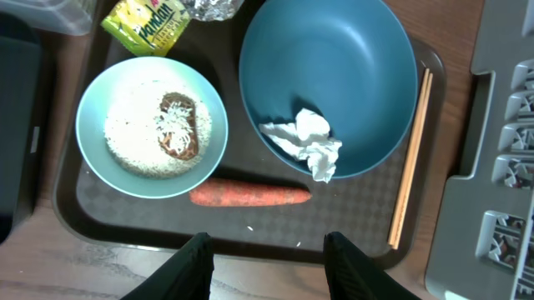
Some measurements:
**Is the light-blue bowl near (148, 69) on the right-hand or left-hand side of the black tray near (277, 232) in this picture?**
Left.

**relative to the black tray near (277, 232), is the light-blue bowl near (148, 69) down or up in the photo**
Up.

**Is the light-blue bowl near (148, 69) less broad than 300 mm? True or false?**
True.

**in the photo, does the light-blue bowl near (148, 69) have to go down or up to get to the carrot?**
Down.

